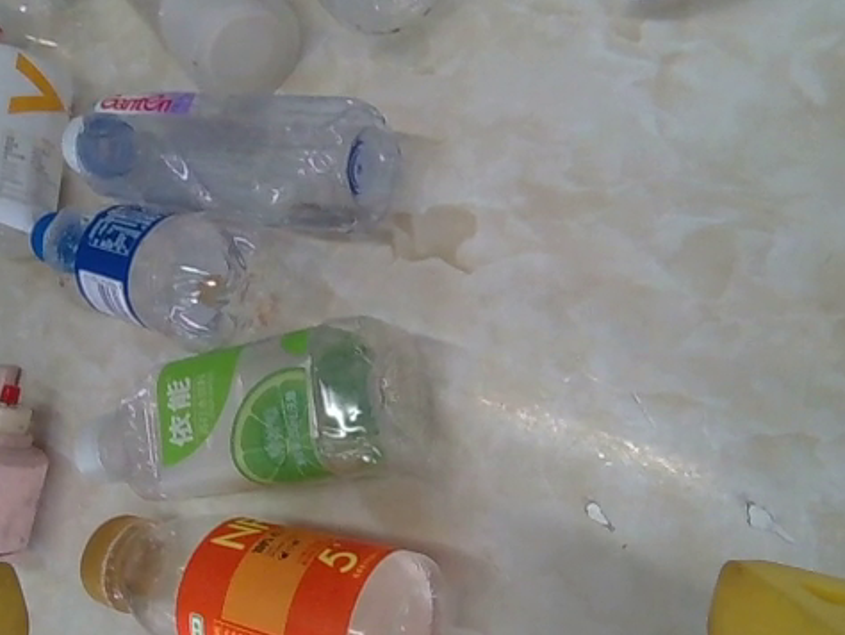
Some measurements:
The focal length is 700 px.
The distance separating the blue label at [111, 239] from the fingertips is 25.4 centimetres.
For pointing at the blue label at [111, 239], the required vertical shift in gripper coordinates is down.
